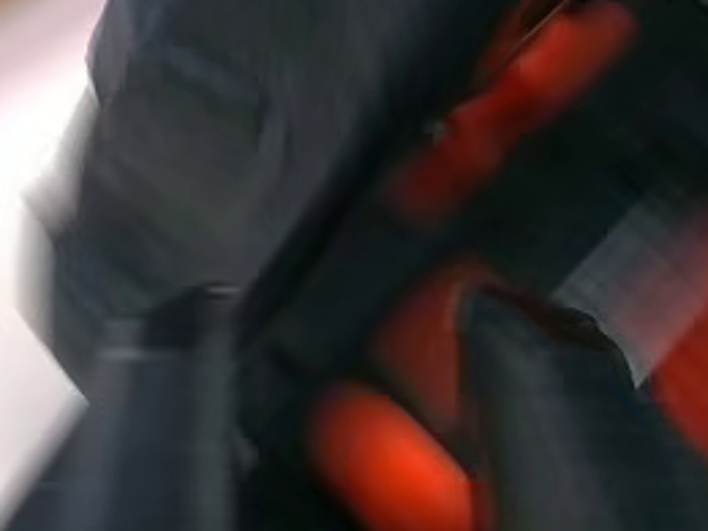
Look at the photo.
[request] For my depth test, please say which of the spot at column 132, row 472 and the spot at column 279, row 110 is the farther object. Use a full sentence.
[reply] Checking the spot at column 132, row 472 against the spot at column 279, row 110, the farther from the camera turns out to be the spot at column 279, row 110.
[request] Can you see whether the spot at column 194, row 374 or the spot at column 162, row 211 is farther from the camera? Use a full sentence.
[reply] Checking the spot at column 194, row 374 against the spot at column 162, row 211, the farther from the camera turns out to be the spot at column 162, row 211.
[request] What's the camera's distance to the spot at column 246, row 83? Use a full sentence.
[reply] Seen from the camera, the spot at column 246, row 83 lies at a depth of 8.8 centimeters.
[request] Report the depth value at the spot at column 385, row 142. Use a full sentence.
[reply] In camera coordinates, the spot at column 385, row 142 has a depth of 8.6 centimeters.
